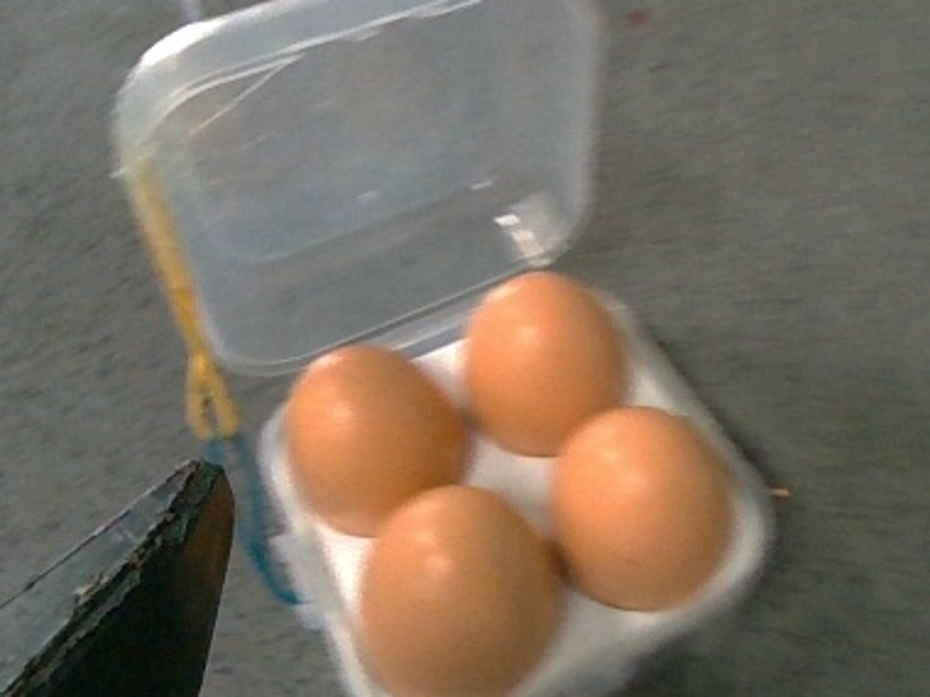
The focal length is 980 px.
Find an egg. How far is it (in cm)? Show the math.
Position in the image: (373, 436)
Edge pixels: (293, 480), (437, 387)
Size in pixels = sqrt((437 - 293)^2 + (480 - 387)^2) = 171 px
Physical size: about 3.9 cm
Distance from the camera = focal length * physical size / size in pixels = 980 * 3.9 / 171 = 22.4 cm
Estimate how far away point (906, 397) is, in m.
0.279
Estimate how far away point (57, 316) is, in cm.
32.5
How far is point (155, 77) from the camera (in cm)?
18.1
